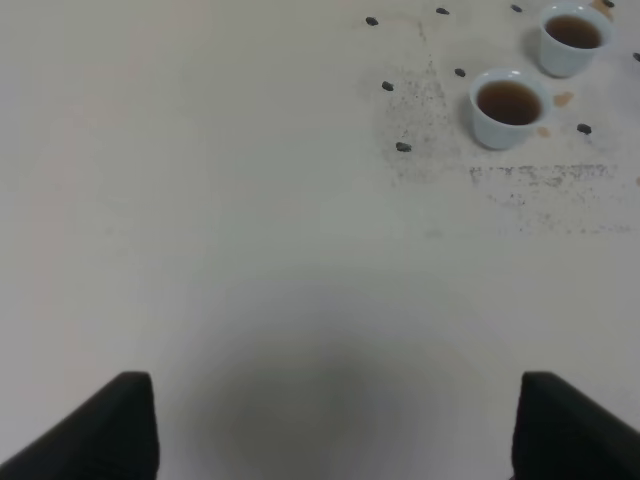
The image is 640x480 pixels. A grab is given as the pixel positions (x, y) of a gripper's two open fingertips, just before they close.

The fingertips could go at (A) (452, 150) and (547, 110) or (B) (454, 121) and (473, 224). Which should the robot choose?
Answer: A

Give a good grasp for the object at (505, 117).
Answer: [[447, 109], [551, 146]]

